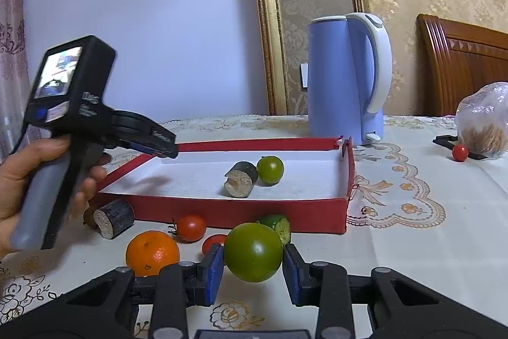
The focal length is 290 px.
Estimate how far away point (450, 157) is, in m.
0.379
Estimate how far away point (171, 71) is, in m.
1.093
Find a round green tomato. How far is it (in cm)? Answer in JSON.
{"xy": [252, 247], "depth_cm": 13.2}
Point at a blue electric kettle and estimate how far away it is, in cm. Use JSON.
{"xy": [350, 51], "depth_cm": 42.6}
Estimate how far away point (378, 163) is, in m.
0.386
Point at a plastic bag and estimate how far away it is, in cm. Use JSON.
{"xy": [486, 117], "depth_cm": 31.8}
